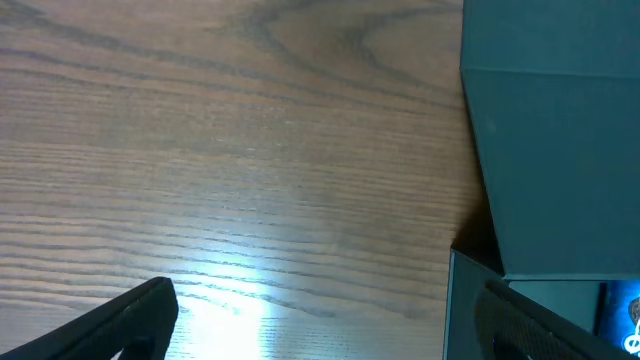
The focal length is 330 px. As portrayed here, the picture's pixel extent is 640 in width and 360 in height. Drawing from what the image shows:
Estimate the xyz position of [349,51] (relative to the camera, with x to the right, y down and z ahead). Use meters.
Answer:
(0.024, -0.112, 0.283)

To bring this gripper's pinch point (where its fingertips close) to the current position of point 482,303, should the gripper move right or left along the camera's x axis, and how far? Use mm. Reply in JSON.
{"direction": "right", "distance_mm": 46}

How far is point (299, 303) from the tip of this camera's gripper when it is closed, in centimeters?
21.8

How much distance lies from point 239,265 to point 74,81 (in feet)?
0.681

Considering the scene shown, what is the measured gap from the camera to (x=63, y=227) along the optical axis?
27.6cm

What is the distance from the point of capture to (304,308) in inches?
11.73

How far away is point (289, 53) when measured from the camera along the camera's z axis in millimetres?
279

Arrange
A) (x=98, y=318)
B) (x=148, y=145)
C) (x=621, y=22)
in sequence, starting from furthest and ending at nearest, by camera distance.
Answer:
(x=621, y=22), (x=148, y=145), (x=98, y=318)

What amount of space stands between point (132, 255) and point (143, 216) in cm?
3.6

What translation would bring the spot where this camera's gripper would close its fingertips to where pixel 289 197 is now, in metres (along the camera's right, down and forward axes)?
(-0.028, -0.019, 0.194)

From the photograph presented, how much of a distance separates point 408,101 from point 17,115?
0.331m

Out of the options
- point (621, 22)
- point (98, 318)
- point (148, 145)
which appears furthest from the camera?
point (621, 22)

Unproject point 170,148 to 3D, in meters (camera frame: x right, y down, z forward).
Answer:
(-0.130, -0.027, 0.277)

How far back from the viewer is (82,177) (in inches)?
10.78

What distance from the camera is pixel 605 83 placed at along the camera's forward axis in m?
0.299

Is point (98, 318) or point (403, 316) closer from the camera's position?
point (98, 318)

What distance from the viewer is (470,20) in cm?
28.9

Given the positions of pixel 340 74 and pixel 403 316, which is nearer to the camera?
pixel 340 74

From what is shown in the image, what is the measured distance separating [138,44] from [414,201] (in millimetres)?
274

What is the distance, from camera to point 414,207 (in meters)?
0.298

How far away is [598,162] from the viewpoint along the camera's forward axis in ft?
0.858

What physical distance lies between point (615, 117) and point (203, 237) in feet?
1.242

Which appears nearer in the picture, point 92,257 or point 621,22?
point 92,257

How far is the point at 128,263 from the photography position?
0.283m

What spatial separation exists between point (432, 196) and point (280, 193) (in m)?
0.139

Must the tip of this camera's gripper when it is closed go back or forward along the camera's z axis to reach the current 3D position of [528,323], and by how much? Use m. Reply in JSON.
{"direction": "back", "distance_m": 0.024}

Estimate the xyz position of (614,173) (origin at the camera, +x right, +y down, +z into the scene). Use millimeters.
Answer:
(235, -5, 259)
